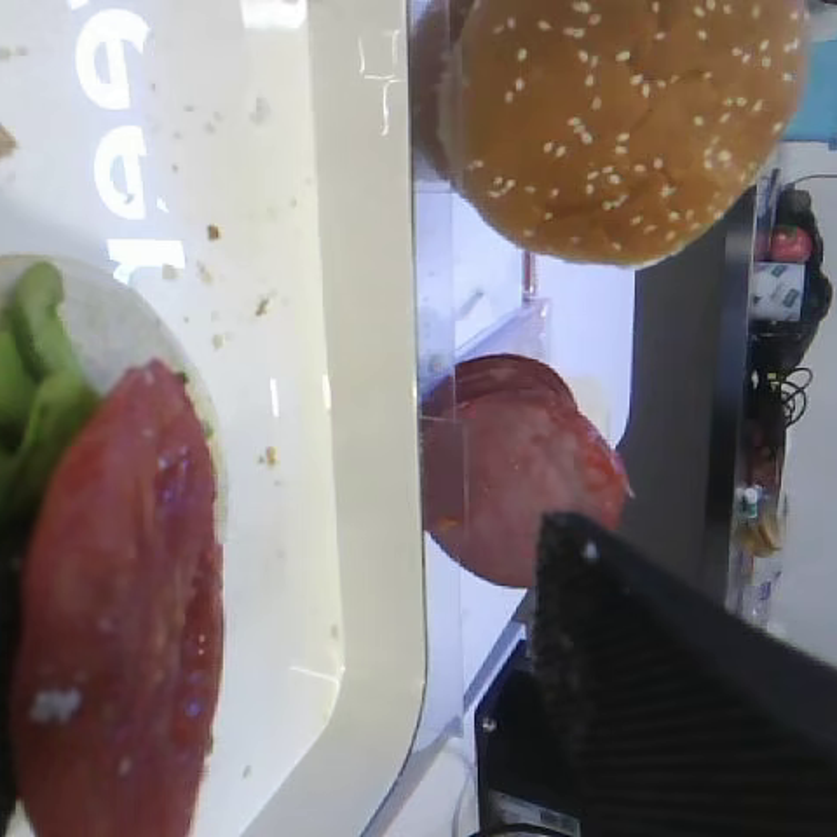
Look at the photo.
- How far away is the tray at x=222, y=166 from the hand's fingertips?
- Roughly 4.2 in
